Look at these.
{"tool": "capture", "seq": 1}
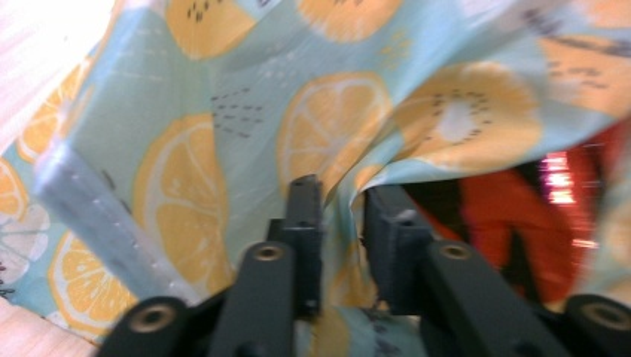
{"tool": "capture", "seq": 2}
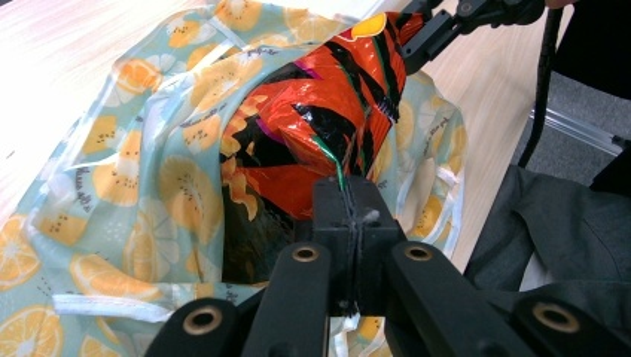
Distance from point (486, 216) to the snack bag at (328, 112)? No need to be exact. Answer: 24 cm
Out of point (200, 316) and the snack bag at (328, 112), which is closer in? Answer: Point (200, 316)
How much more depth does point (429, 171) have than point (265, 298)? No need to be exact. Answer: 23 cm
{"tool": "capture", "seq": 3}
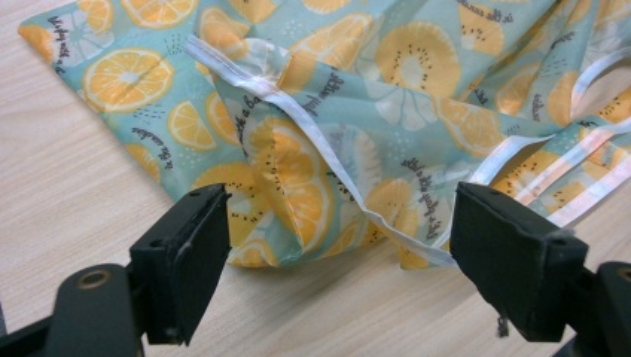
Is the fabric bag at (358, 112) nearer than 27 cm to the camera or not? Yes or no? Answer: Yes
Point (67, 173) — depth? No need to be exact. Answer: 17 cm
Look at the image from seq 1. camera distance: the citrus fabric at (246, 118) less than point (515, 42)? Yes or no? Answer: No
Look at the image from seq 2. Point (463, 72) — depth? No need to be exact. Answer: 39 cm
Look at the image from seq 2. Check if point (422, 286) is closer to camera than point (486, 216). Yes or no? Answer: Yes
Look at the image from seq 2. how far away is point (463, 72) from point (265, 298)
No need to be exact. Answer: 41 cm
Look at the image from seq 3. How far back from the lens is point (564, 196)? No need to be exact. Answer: 17 cm
